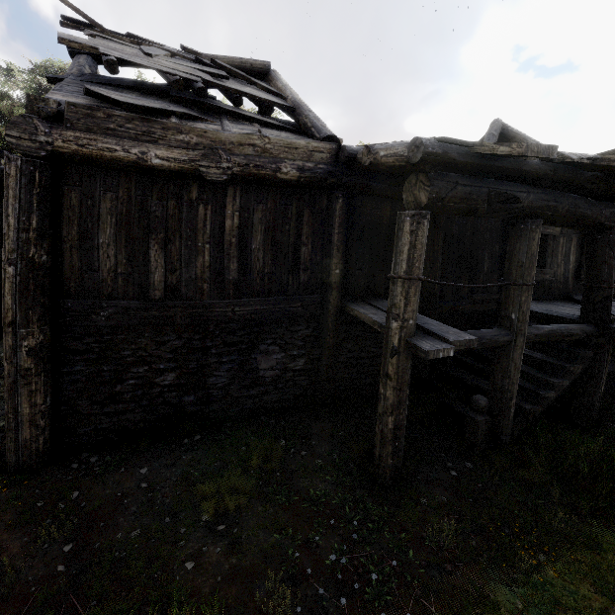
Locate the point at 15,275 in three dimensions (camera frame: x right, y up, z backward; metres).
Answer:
(-4.05, 0.45, -4.35)

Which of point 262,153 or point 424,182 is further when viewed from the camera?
point 262,153

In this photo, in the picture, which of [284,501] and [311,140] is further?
[311,140]

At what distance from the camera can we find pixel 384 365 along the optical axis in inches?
186

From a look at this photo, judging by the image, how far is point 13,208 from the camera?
428cm

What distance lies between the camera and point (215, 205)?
5.44 metres

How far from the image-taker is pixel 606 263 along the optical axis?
6018mm

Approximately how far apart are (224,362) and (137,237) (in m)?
2.59

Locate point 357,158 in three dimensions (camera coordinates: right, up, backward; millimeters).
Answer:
(866, 2590, -5533)

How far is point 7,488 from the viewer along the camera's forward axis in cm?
448

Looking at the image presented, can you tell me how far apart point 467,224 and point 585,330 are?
3.17 metres

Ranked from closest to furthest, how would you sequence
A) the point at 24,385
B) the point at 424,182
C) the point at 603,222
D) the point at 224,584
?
1. the point at 224,584
2. the point at 424,182
3. the point at 24,385
4. the point at 603,222

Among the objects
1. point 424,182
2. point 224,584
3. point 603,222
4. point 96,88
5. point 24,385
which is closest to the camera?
point 224,584

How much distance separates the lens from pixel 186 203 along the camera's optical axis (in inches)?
206

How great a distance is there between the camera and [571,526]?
4.25 metres

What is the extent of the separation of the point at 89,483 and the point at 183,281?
131 inches

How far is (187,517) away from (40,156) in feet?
17.7

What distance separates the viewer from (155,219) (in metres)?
5.09

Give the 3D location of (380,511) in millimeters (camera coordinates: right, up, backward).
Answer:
(1001, -2818, -4360)

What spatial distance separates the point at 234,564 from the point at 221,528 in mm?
476

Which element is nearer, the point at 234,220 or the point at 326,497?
the point at 326,497

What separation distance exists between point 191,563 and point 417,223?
16.5 feet

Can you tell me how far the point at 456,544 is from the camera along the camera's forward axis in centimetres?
396
